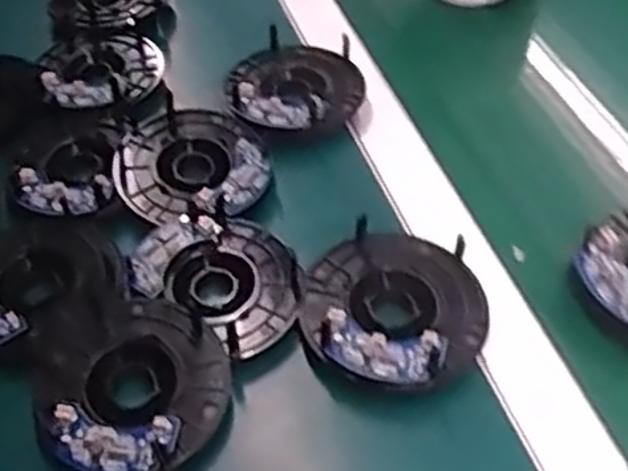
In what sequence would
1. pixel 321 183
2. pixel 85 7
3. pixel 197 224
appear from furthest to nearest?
pixel 85 7 → pixel 321 183 → pixel 197 224

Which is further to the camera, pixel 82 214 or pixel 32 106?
pixel 32 106

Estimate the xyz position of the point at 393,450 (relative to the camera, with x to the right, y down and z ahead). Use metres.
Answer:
(0.041, 0.111, 0.453)

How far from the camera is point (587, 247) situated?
50.4cm

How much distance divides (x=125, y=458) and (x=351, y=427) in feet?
0.396

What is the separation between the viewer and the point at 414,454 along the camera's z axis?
17.73 inches

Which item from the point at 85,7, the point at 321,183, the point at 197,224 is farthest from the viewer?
the point at 85,7

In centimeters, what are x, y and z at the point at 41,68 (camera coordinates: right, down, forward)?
(-20.5, -12.6, 62.0)

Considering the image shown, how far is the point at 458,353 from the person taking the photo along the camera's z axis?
0.469 metres

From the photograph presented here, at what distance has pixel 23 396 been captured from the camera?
46.8 cm

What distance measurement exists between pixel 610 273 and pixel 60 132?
14.65 inches

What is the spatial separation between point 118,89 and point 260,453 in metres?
0.290

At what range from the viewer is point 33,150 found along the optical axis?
0.583m

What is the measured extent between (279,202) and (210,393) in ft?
0.518

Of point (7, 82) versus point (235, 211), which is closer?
point (235, 211)

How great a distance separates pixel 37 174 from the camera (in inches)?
21.98

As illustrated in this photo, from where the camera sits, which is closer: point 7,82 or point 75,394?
point 75,394

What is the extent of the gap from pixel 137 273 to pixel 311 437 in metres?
0.136

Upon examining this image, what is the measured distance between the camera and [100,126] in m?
0.595

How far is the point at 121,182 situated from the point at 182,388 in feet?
0.540

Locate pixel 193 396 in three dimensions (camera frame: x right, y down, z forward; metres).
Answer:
(-0.064, 0.085, 0.450)

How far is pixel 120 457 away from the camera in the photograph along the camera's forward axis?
0.424 metres

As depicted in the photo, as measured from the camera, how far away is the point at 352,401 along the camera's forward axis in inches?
18.58
